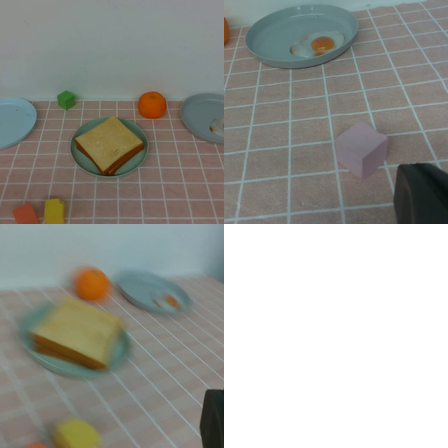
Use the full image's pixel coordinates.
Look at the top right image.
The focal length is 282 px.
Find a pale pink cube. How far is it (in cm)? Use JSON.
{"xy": [361, 148], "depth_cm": 25.1}
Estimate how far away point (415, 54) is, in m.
0.40
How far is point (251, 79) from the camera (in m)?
0.41
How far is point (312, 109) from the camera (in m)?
0.35
